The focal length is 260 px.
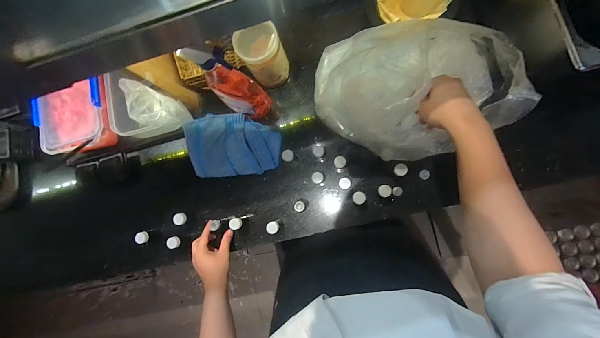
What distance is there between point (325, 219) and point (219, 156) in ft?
0.955

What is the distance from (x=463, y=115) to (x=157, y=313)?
203.0 cm

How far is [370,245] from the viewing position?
0.600m

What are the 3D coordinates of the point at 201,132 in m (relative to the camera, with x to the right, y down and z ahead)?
(-0.226, -0.084, 0.595)

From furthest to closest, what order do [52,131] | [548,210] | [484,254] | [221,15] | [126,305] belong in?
[126,305]
[548,210]
[52,131]
[221,15]
[484,254]

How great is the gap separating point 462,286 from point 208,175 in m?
0.594

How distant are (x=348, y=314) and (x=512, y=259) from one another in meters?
0.224

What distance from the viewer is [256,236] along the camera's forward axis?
627 mm

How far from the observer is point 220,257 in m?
0.572

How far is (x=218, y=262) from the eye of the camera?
1.845 ft

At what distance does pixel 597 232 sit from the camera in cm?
97.4

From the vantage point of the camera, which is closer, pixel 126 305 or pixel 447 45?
pixel 447 45

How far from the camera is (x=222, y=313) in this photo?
50.1 centimetres

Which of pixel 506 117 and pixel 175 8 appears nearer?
pixel 175 8

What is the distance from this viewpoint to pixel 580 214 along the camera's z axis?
1145mm

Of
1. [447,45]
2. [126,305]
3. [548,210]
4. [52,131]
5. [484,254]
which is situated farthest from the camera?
[126,305]

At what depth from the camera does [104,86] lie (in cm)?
63.1

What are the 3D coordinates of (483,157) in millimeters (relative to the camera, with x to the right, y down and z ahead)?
(248, -15, 350)

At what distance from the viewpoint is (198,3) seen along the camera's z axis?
0.839ft

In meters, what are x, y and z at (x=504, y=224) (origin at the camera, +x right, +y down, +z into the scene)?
(0.265, 0.072, 0.336)

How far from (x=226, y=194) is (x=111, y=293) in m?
1.517

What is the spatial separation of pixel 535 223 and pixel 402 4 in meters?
0.528

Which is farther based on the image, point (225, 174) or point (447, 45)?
point (225, 174)
